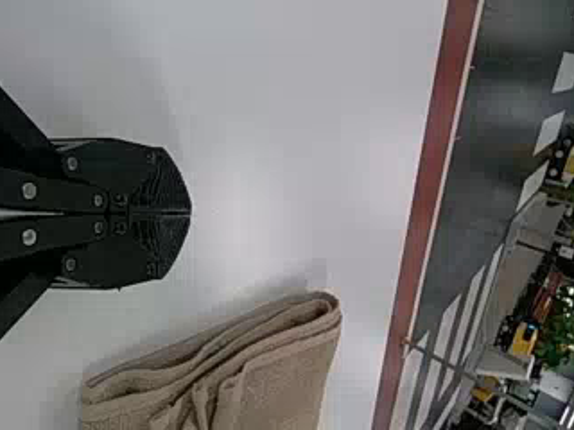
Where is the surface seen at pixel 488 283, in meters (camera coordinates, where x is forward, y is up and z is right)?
(5.969, -1.112, 3.240)

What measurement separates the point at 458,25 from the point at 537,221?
661.5 cm

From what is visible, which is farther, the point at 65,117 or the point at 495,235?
the point at 495,235

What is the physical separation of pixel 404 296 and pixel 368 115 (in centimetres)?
318.4

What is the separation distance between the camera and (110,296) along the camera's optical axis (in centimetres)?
22.8

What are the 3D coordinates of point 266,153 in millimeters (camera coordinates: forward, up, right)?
(278, 44, -14)

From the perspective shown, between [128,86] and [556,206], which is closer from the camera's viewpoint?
[128,86]

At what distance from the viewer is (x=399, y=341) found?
354.9cm

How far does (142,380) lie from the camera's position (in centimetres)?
23.9

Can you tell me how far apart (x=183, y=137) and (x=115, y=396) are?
15.5cm

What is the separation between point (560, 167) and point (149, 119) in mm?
9033

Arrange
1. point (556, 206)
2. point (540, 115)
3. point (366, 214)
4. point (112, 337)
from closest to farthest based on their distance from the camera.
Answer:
1. point (112, 337)
2. point (366, 214)
3. point (540, 115)
4. point (556, 206)

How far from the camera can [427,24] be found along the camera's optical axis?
0.378 metres

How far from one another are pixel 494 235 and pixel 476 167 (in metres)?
2.104

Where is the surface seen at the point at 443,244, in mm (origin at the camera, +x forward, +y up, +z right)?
(3667, -289, 1530)

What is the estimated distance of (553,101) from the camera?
553.3 centimetres

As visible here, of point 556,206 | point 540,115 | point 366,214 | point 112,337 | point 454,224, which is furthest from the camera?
point 556,206

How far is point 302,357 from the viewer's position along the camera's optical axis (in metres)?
0.319

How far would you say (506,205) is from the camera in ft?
17.292

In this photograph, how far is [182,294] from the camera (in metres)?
0.265

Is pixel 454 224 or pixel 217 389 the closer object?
pixel 217 389

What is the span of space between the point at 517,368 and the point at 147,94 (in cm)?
807.8

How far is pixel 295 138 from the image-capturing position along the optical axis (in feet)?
0.968
